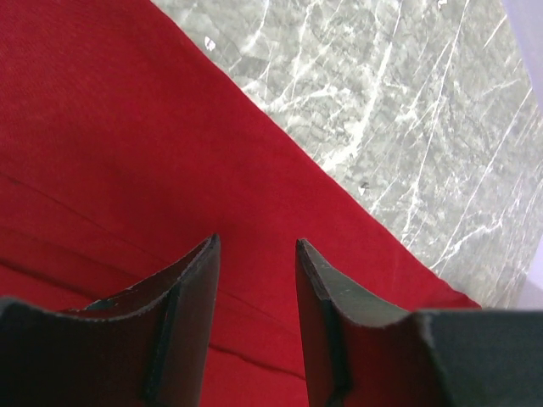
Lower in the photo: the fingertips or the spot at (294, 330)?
the spot at (294, 330)
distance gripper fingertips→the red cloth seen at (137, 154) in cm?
8.2
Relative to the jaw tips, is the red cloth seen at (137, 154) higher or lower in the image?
higher
